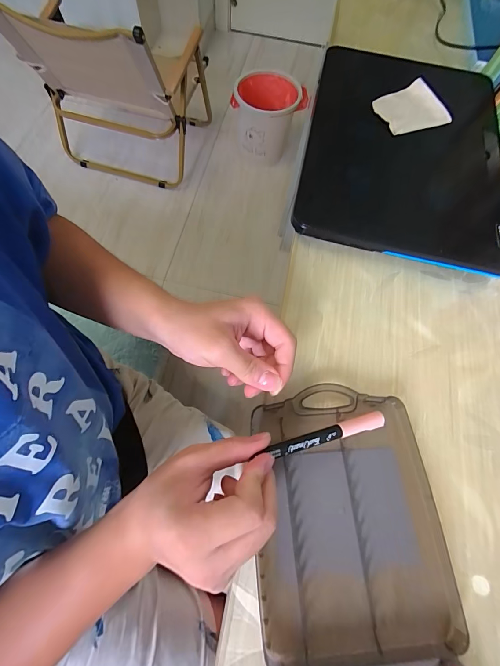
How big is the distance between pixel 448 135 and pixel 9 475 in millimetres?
626

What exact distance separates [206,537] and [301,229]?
29.7 cm

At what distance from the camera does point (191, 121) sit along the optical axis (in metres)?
1.365

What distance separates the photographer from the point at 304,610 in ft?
0.884

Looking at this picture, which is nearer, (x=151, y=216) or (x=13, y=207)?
(x=13, y=207)

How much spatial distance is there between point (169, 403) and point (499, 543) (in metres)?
0.378

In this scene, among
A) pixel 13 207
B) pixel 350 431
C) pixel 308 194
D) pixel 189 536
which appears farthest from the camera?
pixel 308 194

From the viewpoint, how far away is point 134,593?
1.256 feet

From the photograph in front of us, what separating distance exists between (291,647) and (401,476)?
0.153m

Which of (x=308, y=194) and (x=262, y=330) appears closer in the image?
(x=262, y=330)

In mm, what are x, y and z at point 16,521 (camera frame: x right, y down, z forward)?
(-171, 134, 242)

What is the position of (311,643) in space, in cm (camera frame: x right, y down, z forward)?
(4.4, 22.5, 26.3)

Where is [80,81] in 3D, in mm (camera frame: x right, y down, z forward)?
(-548, -820, 930)

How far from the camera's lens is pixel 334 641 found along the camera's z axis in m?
0.267

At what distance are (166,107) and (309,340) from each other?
3.453 feet

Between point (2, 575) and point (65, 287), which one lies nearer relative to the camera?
point (2, 575)

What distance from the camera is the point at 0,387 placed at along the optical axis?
0.671 ft

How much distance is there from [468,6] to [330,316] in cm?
69.3

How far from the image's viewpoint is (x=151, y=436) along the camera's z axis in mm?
423

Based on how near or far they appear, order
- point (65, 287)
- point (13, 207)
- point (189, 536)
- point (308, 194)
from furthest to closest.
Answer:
point (308, 194), point (65, 287), point (13, 207), point (189, 536)

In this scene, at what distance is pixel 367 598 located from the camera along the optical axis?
277 mm

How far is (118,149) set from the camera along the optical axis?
1.311m

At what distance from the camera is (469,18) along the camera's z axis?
54.6 centimetres
